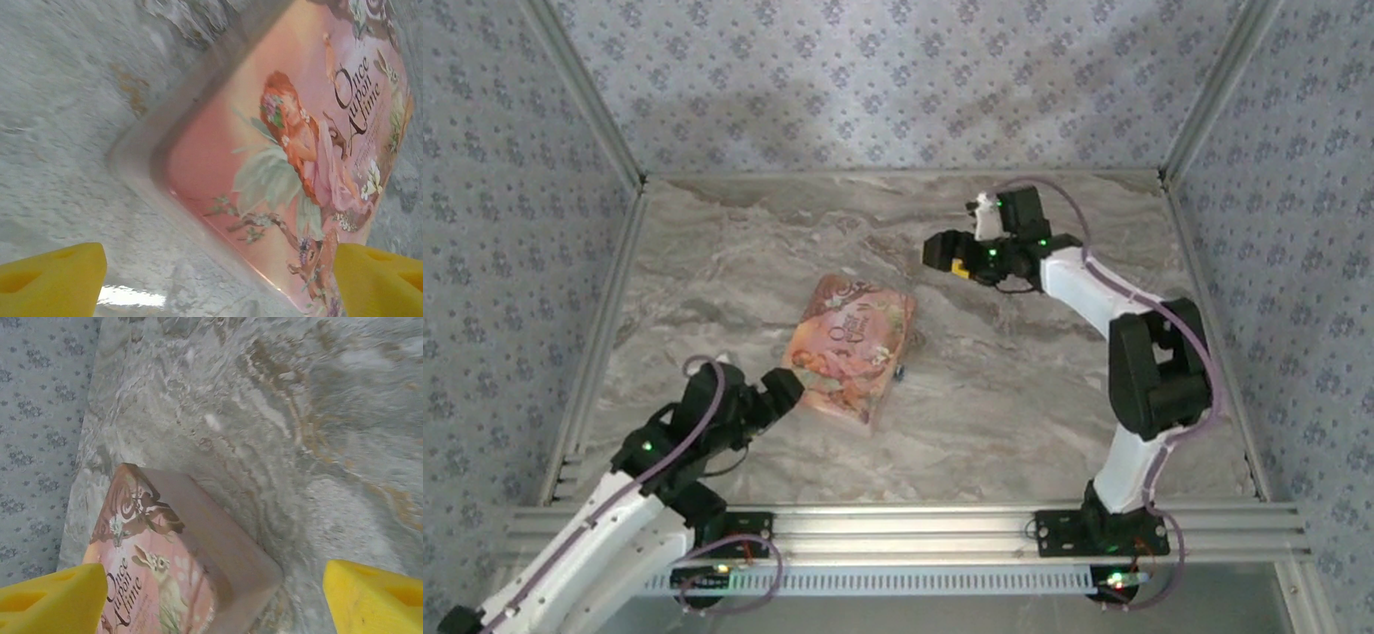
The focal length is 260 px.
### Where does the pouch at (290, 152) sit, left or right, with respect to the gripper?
right

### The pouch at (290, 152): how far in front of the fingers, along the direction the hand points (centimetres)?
6.0

